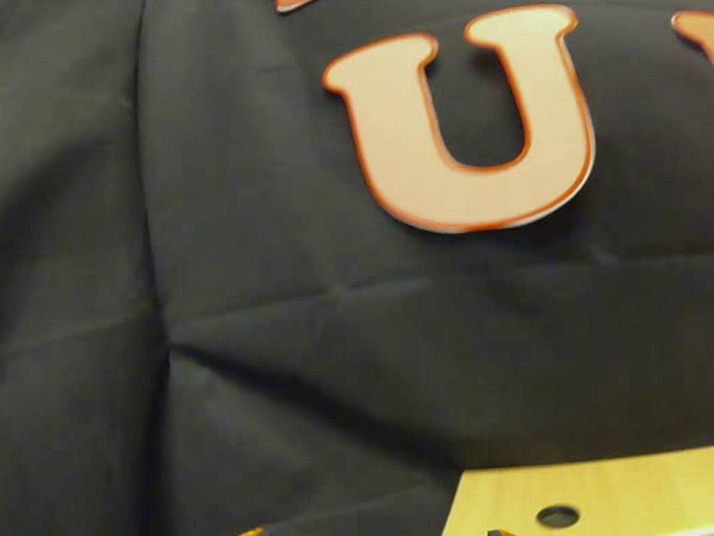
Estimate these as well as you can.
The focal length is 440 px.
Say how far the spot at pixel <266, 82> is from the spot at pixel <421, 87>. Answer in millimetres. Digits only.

234

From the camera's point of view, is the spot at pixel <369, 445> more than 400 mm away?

yes

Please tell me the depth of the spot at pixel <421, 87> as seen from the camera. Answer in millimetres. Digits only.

514

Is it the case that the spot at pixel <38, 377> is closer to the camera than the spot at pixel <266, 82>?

yes

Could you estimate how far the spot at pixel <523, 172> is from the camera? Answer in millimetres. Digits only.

472

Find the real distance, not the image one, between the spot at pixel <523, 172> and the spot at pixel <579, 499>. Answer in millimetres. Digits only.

455

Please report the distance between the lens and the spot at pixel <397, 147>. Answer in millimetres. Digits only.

536

